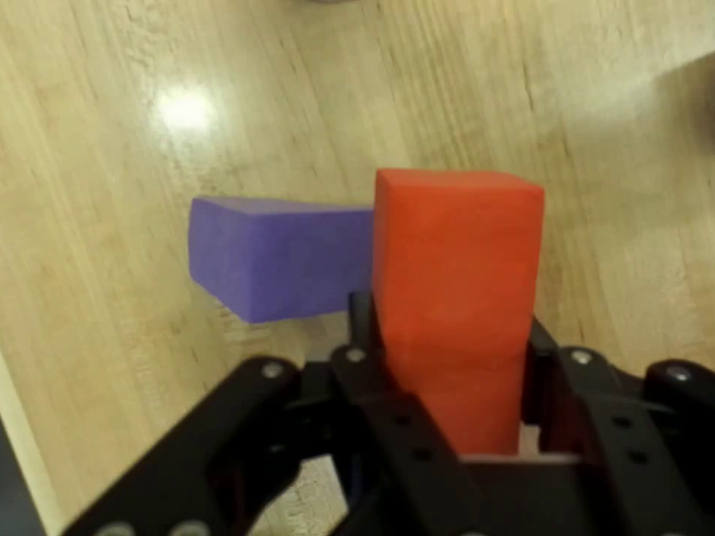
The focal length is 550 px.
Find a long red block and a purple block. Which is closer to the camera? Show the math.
Long red block: pixel (457, 220), depth ≈ 12.4 cm
Purple block: pixel (278, 251), depth ≈ 18.5 cm
Compare the depths: 12.4 < 18.5
Closer to the camera: long red block
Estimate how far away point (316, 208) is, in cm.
20.5
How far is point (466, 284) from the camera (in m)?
0.128
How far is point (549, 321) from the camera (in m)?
0.209
